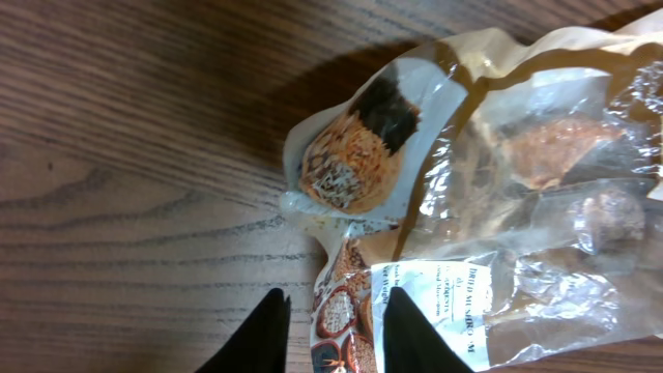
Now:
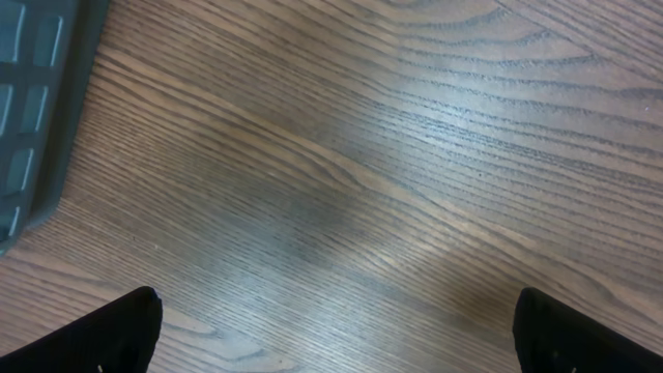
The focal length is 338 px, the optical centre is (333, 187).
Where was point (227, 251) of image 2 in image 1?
out of view
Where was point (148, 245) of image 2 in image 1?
out of view
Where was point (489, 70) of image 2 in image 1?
out of view
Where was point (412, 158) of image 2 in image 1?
out of view
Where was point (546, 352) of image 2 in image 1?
on the gripper
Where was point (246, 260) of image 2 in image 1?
out of view
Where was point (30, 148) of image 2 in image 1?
out of view
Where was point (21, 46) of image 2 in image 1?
out of view
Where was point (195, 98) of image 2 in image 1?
out of view
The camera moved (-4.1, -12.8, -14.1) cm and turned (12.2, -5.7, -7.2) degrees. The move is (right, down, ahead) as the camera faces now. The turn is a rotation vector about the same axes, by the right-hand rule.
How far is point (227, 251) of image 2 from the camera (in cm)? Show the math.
Match in image 1: out of view, so can't triangulate
Depth ≈ 24.3 cm
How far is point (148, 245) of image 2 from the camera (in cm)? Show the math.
Match in image 1: out of view, so can't triangulate
Depth ≈ 24.4 cm
